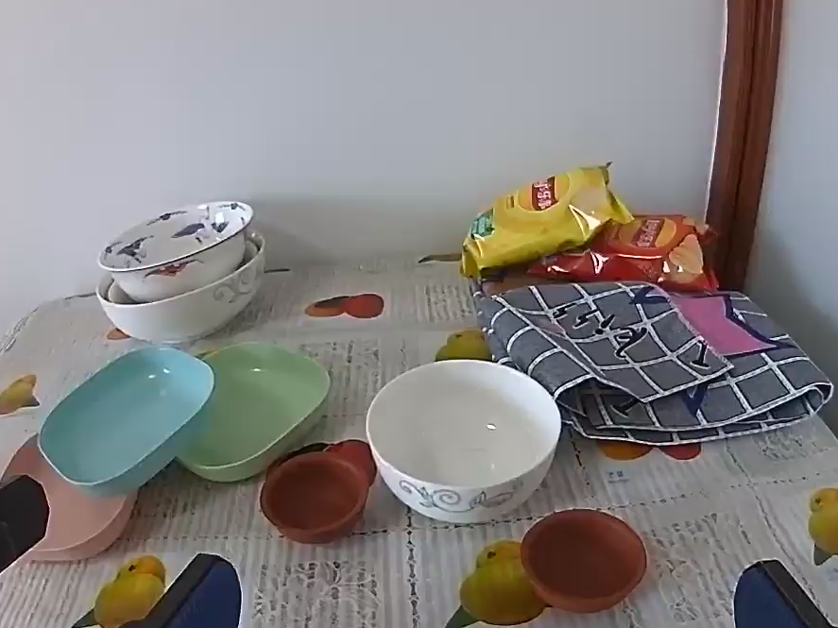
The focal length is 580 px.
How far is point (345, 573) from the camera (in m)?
0.345
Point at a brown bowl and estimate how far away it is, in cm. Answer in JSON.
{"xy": [584, 559], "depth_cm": 33.4}
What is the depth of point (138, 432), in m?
0.397
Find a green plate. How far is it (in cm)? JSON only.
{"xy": [269, 393], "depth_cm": 48.5}
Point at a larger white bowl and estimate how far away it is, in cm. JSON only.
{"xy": [185, 316], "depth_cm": 50.9}
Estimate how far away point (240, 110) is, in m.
0.583
